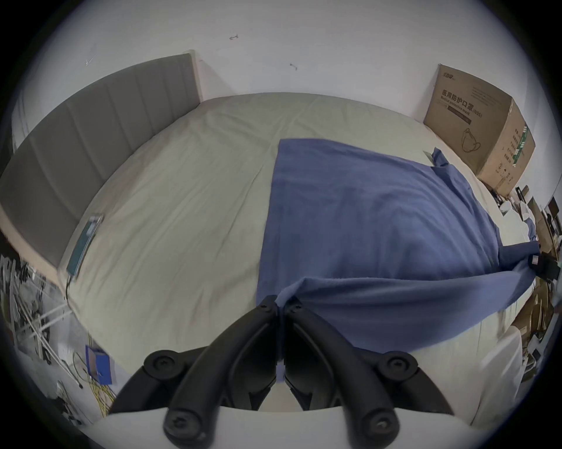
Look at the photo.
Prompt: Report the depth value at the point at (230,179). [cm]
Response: approximately 27.9 cm

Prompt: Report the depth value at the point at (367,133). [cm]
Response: approximately 41.3 cm

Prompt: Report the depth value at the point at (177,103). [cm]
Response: approximately 58.5 cm

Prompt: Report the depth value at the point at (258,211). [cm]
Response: approximately 23.4 cm

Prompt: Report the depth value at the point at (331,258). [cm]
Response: approximately 19.0 cm

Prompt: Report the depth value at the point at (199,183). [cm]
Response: approximately 27.5 cm

